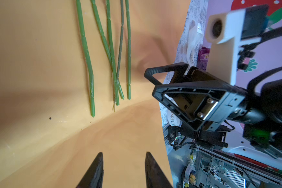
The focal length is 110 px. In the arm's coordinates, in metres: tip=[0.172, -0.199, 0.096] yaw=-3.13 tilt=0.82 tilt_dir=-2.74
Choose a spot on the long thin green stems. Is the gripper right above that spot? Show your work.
Long thin green stems: at (89, 69)
Spot straight below the gripper: (80, 124)
Gap right in the image ≈ 0.016 m
Gap up in the image ≈ 0.073 m
Image right, in the arm's axes = (cos(yaw), sin(yaw)) = (cos(-3.13), sin(-3.13)) = (-1.000, -0.012)
Image up, in the arm's axes = (-sin(yaw), cos(yaw)) = (0.012, -1.000)
Move = gap right * image right + gap up * image up = 0.016 * (-1.000, -0.012) + 0.073 * (0.012, -1.000) = (-0.015, -0.073) m
Target = tip + move = (0.172, -0.199) + (-0.015, -0.073) = (0.157, -0.272) m
Distance to move = sqrt((-0.015)^2 + (-0.073)^2) = 0.075 m
Lined up (within 0.02 m)? 0.075 >= 0.02, so no
